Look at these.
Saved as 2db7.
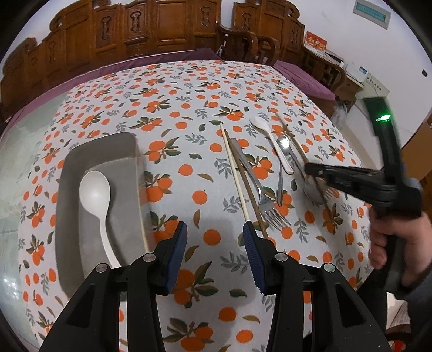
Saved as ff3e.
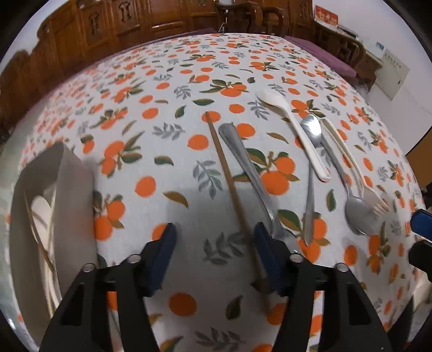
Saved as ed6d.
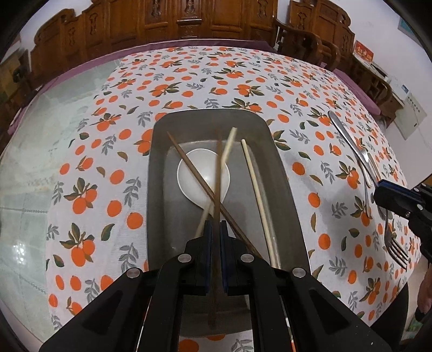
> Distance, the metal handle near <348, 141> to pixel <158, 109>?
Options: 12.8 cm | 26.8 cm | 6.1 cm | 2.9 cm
26.8 cm
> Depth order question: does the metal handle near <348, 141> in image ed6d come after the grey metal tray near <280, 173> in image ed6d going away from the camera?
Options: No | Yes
No
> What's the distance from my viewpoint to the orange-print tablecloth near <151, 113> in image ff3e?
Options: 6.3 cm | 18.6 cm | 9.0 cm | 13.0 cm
18.6 cm
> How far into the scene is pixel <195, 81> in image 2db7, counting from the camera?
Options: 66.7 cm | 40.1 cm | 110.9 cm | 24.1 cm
40.1 cm
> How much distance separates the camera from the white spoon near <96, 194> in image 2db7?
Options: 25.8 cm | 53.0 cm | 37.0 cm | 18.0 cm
18.0 cm
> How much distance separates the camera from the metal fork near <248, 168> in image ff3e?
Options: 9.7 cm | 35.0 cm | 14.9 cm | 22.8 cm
14.9 cm
